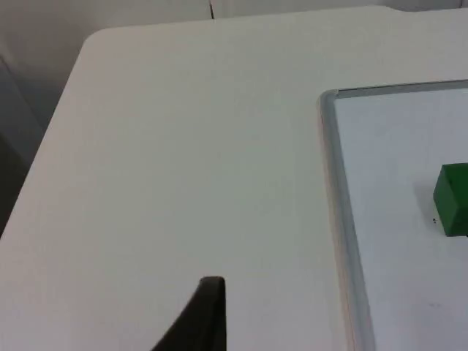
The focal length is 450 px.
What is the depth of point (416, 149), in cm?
51.2
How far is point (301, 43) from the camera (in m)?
0.686
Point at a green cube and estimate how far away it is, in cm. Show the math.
Pixel: (453, 199)
Edge pixels: (450, 164), (450, 236)
Span in pixels = 236 − 164 = 72 px
Actual span ≈ 6.8 cm
Distance from the camera = focal length × actual span / span in pixels = 450 × 6.8 / 72 = 42.5 cm
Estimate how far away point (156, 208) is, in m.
0.498
